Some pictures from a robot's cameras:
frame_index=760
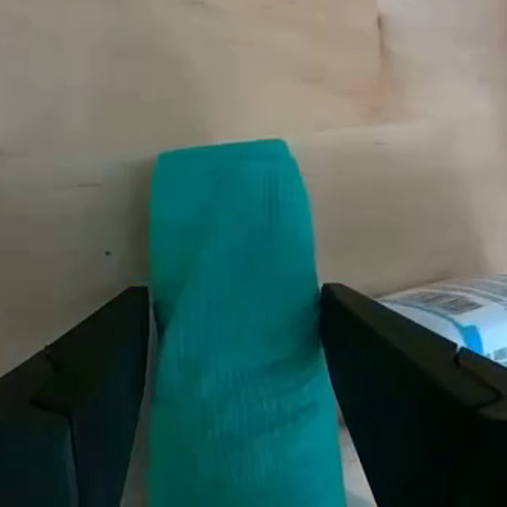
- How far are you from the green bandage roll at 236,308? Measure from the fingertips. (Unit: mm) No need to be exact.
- 10 mm
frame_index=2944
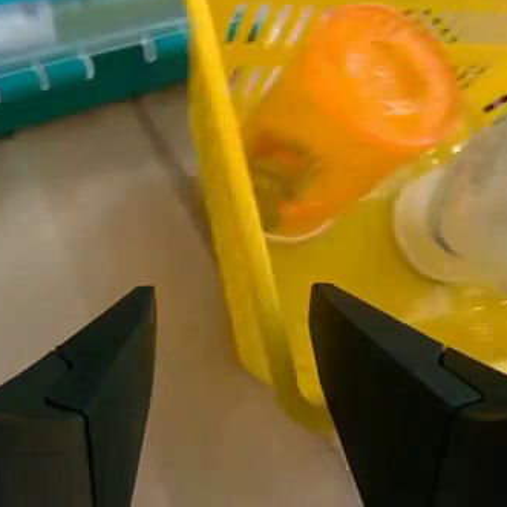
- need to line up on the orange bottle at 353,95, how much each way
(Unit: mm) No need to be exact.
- right 26 mm, up 44 mm
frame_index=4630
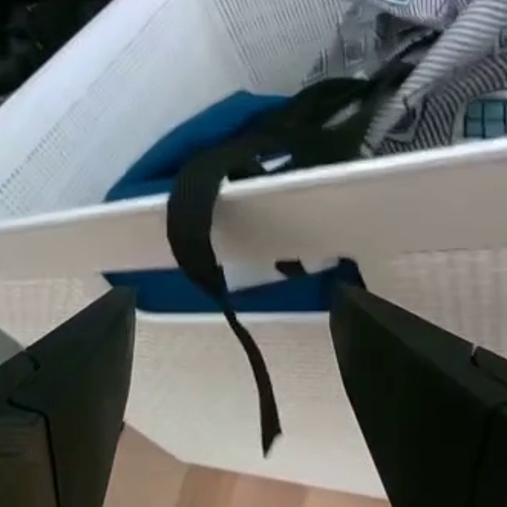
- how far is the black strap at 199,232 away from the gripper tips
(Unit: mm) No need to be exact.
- 21 mm
